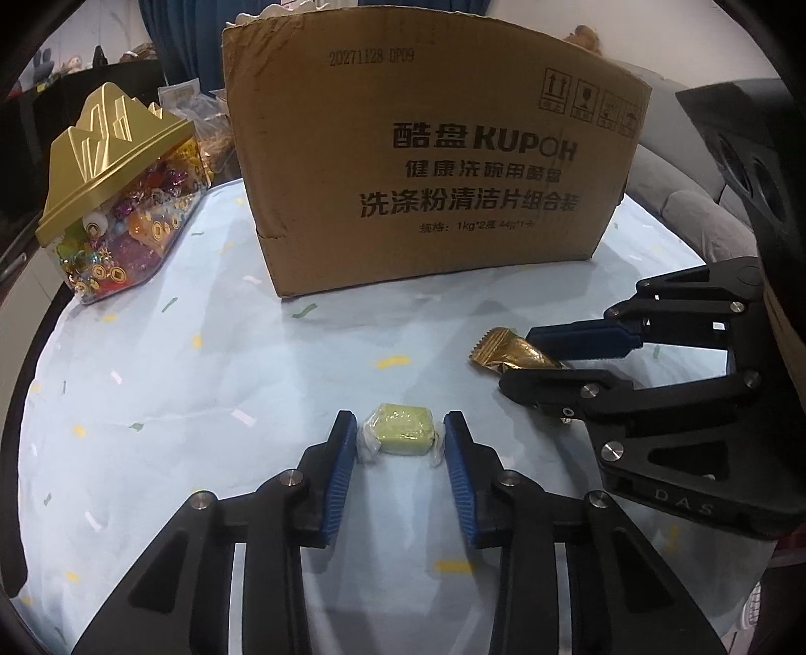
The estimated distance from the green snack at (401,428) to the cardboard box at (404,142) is 12.0 cm.
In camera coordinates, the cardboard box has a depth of 11.4 cm.
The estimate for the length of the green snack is 2.7 cm.
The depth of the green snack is 11.5 cm.
